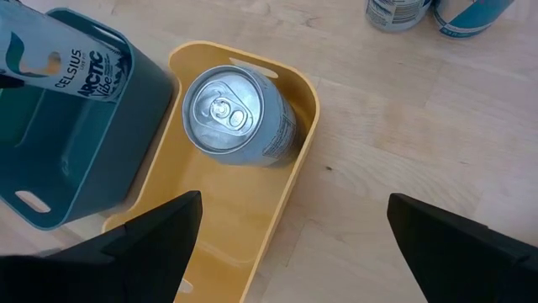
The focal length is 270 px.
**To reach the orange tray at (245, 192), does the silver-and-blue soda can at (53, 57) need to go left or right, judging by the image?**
right

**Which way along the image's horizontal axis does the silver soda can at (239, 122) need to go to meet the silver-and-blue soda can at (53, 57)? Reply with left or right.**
left

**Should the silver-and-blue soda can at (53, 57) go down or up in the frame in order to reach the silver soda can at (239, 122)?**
down

